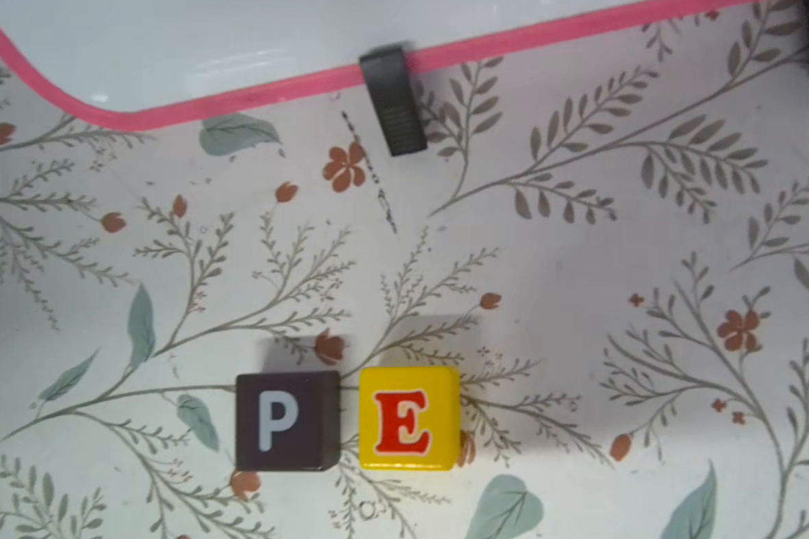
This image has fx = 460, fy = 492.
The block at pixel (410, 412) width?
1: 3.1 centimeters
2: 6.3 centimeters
1
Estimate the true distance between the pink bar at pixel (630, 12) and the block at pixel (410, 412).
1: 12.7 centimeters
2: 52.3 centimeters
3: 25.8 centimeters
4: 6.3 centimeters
1
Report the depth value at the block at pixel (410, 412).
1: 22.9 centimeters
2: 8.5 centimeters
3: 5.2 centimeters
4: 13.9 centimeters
4
